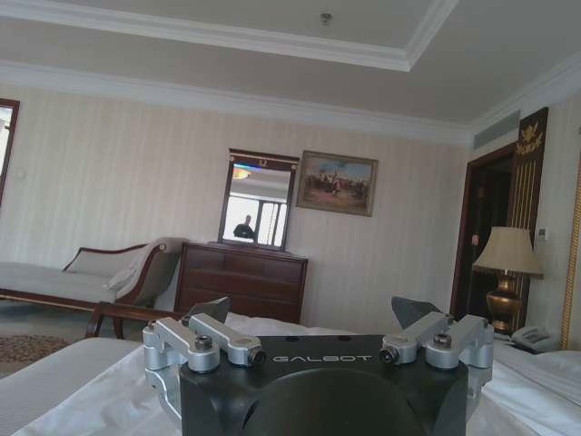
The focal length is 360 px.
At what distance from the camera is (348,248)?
12.248 feet

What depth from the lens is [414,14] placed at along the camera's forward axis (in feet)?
7.784

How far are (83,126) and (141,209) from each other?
3.567 feet

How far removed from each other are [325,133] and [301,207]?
82.2cm

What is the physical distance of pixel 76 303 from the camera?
9.708 feet

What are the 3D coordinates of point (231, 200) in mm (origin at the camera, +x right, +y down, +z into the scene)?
(-631, -236, 3717)

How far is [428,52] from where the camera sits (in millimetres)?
2557

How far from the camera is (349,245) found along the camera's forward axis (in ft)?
12.253

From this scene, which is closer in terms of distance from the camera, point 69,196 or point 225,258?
point 225,258

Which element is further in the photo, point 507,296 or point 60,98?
point 60,98

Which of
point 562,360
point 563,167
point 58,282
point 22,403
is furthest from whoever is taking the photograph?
point 58,282

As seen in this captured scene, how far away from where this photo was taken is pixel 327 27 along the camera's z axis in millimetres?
2624

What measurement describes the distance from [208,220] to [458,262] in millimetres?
2604

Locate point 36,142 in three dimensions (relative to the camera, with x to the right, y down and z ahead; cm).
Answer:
(-269.6, -85.6, 375.3)

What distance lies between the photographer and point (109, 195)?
3735 mm

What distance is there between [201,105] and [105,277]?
6.554 ft

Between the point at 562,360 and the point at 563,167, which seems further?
the point at 563,167

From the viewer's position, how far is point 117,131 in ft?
12.374

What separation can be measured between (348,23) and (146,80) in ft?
7.210

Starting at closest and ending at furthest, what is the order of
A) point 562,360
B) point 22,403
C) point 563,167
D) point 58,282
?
point 22,403, point 562,360, point 563,167, point 58,282

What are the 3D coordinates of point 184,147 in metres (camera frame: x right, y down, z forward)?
(-1.130, -0.796, 3.772)

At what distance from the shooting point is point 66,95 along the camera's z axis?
12.412ft

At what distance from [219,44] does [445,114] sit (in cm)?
228.2
